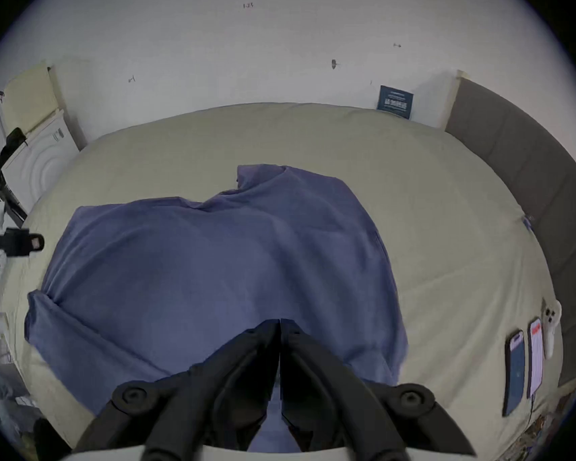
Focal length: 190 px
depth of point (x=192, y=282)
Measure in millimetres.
180 millimetres.
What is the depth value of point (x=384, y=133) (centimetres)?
47.6 centimetres.
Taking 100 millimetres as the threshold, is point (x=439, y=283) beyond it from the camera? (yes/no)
Yes.
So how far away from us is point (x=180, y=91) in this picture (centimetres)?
64.4 centimetres.
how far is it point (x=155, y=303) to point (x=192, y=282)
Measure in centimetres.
5.3 centimetres.
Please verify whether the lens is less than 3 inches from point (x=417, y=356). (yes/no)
No.
